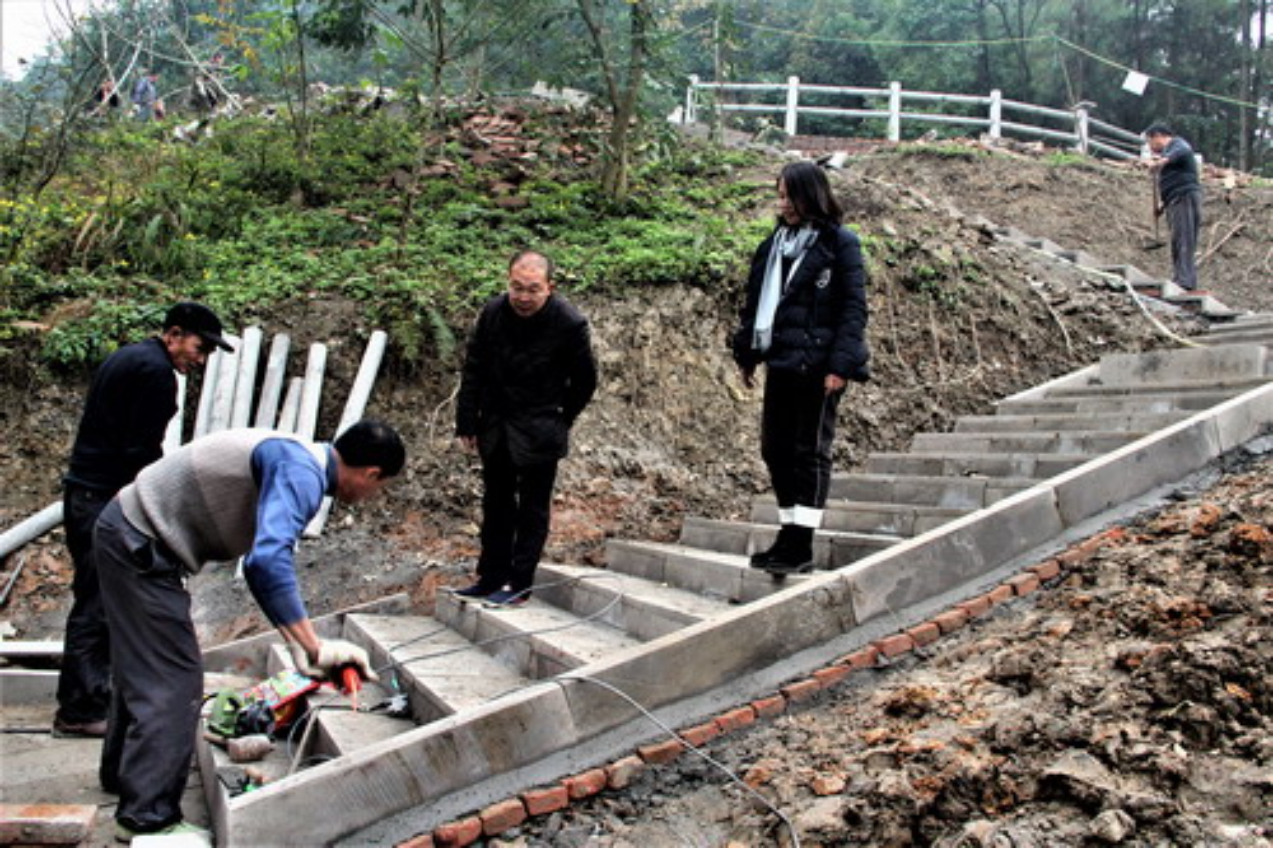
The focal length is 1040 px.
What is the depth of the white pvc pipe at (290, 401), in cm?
705.9
